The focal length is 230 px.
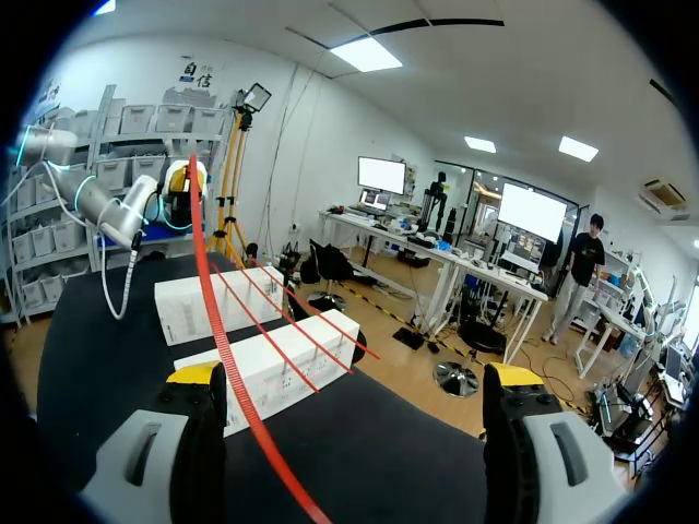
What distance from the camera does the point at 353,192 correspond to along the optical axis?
12.048ft

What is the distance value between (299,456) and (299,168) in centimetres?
303.2

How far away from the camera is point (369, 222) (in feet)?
7.49

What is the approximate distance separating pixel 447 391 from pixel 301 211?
8.927ft

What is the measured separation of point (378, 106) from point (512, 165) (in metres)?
3.30

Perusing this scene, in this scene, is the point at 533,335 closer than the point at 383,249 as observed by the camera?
Yes

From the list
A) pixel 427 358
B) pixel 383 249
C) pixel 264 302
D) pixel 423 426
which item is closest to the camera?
pixel 423 426

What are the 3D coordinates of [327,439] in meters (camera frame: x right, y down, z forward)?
(-0.040, 0.242, 0.257)

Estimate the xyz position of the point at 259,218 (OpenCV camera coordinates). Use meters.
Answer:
(-1.159, -0.586, 2.575)

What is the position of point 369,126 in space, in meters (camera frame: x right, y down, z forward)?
(0.243, -2.380, 3.357)

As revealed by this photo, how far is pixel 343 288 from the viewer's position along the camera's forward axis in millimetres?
2550

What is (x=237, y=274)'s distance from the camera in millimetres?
434

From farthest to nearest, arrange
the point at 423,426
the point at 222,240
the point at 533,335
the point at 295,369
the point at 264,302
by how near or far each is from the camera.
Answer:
the point at 533,335
the point at 222,240
the point at 264,302
the point at 423,426
the point at 295,369

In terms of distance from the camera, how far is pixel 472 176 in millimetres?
4848

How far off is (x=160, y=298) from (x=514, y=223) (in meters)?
2.22

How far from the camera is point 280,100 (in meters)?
2.12

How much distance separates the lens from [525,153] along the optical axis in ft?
9.85

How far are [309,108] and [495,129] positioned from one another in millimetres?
2882

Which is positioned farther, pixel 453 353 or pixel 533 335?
pixel 533 335

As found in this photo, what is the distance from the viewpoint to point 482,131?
3038 mm

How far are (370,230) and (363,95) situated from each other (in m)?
2.62

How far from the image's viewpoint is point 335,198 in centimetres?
343.2

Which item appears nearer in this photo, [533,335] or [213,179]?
[213,179]
